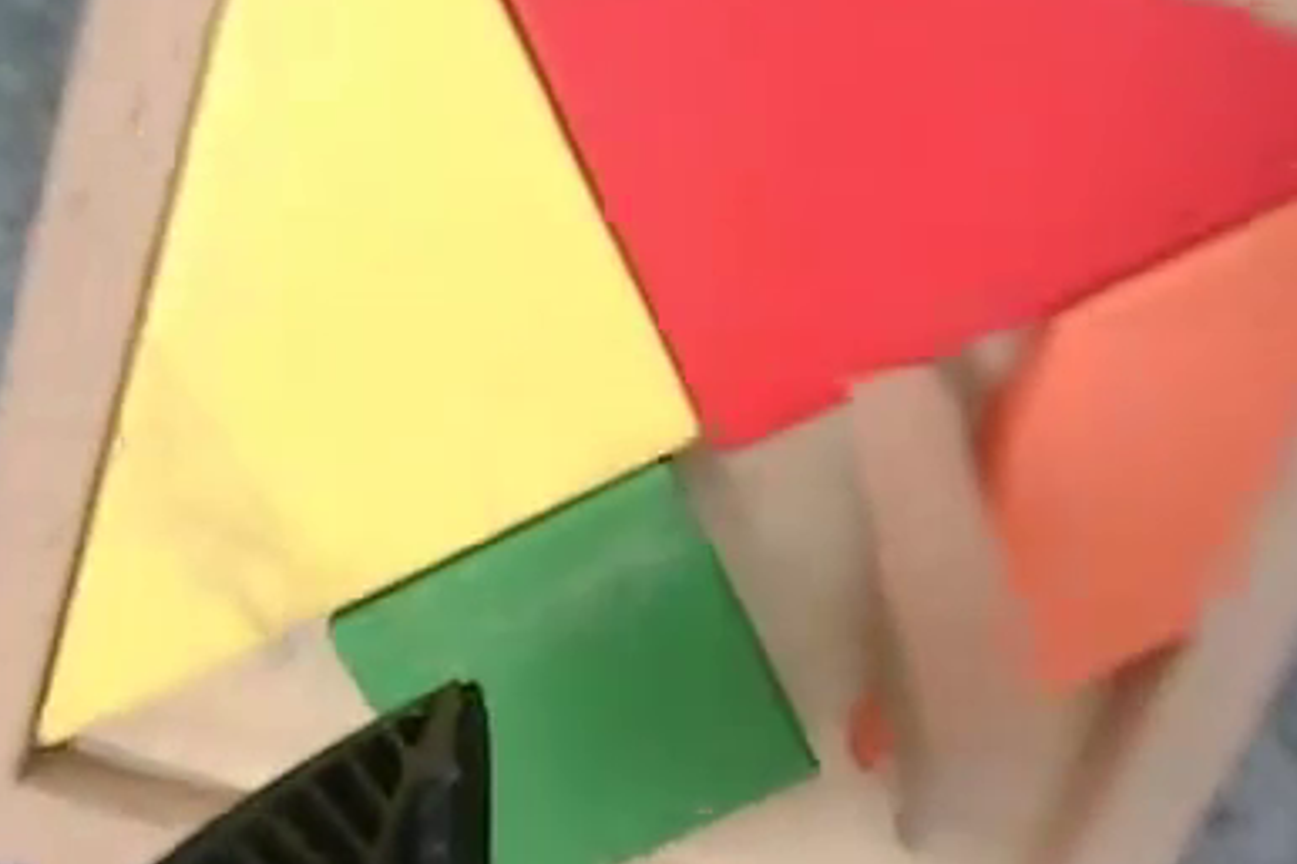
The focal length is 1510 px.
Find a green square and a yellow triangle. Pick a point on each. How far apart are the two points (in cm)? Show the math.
Green square: at (606, 663), depth ~ 14.3 cm
Yellow triangle: at (357, 324), depth ~ 13.1 cm
Difference in the image plane ~ 3.8 cm
Depth difference = 14.3 - 13.1 = 1.2 cm
Straight-line distance = sqrt(difference in the image plane**2 + depth difference**2) = sqrt(3.8**2 + 1.2**2) = 4.0 cm
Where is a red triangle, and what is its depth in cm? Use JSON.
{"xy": [892, 89], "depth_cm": 12.6}
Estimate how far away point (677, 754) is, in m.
0.147
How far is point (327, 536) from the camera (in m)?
0.138
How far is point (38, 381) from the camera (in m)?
0.132
